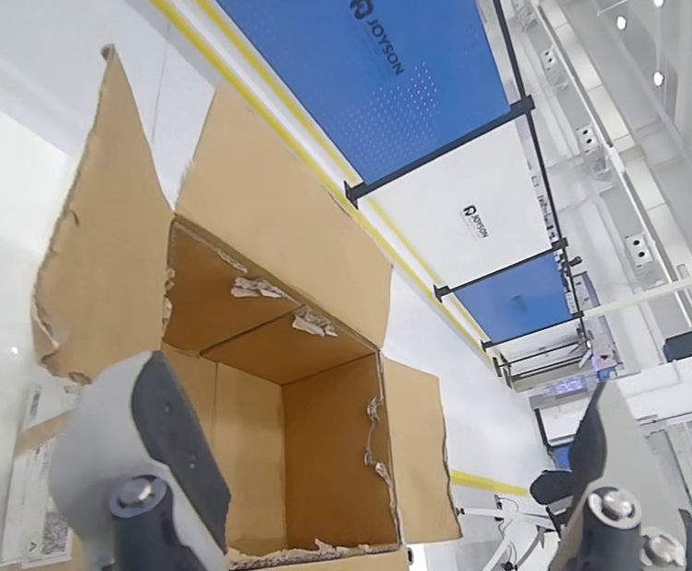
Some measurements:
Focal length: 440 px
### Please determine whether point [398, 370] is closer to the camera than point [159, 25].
yes

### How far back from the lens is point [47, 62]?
4.4 ft

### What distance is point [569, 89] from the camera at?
18.3 ft

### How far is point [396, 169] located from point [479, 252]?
3.5 ft

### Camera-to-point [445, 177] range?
9.4 ft

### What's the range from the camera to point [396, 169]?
9.1 ft

